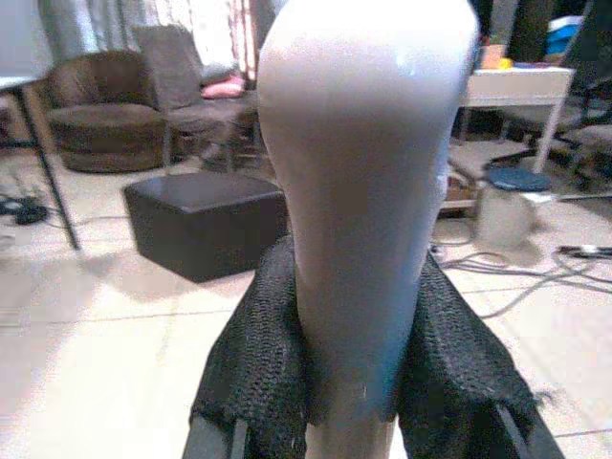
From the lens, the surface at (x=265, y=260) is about 77 mm away.
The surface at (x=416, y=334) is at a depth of 65 mm.
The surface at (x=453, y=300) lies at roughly 68 mm from the camera.
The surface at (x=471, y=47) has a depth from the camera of 63 mm.
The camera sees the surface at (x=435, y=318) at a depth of 65 mm.
